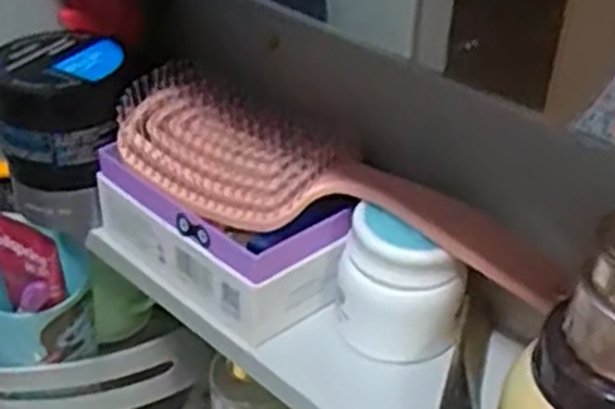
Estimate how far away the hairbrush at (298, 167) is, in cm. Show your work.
Edges: (121, 100), (548, 310)
True span parallel to the image plane ≈ 21.4 cm
Span in the image = √((548 - 121)² + (310 - 100)²) = 476 px
Focal length ≈ 900 px
Depth = focal length × true span / span in the image = 900 × 21.4 / 476 = 40.5 cm
